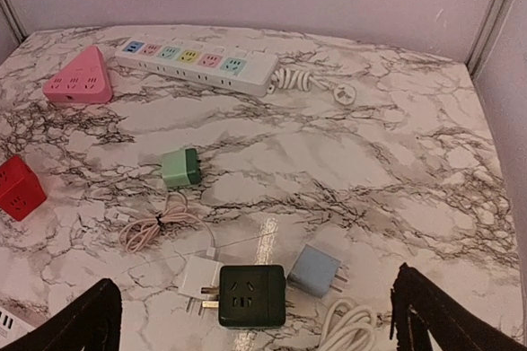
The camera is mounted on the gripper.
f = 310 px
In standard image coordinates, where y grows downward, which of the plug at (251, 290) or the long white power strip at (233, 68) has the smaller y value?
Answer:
The long white power strip.
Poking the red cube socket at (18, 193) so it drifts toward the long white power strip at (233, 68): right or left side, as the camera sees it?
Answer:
Left.
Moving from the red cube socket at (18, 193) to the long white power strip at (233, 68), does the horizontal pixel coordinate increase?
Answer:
Yes.
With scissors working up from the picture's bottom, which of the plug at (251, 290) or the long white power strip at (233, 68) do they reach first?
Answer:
The plug.
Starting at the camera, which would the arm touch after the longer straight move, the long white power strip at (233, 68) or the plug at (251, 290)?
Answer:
The long white power strip.
